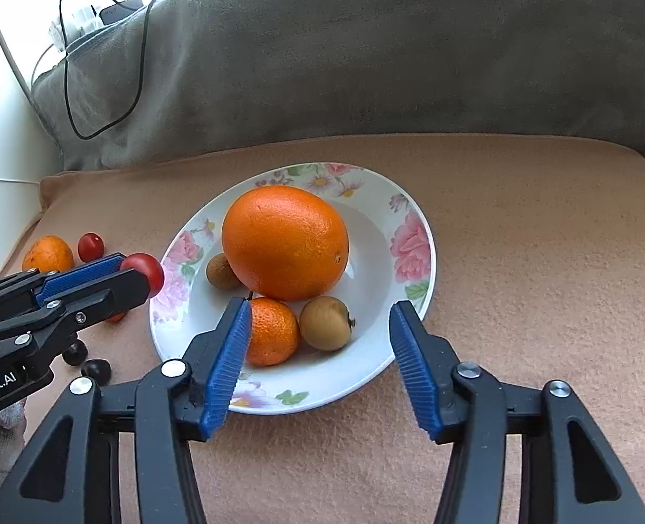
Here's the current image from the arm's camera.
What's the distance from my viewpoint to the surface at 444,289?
18.0 cm

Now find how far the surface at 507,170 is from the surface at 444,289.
11.4 cm

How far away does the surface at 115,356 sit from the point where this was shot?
20.6 cm

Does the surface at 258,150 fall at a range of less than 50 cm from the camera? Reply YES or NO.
YES

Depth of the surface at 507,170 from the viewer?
21.2 cm

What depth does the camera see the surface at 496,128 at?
22.8 cm

